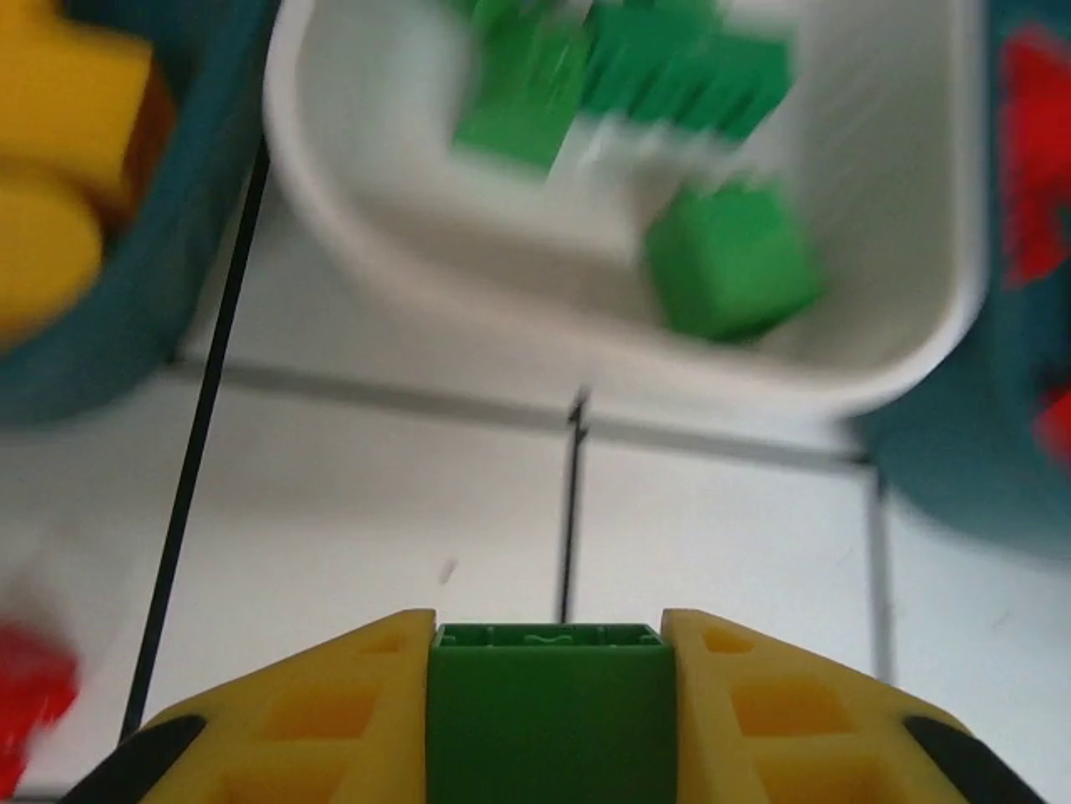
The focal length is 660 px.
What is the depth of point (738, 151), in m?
0.228
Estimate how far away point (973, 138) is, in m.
0.163
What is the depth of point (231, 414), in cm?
17.1
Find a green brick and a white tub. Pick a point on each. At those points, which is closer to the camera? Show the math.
Green brick: pixel (549, 729), depth ≈ 6.5 cm
White tub: pixel (522, 243), depth ≈ 20.0 cm
Depths: 6.5 < 20.0
Closer: green brick
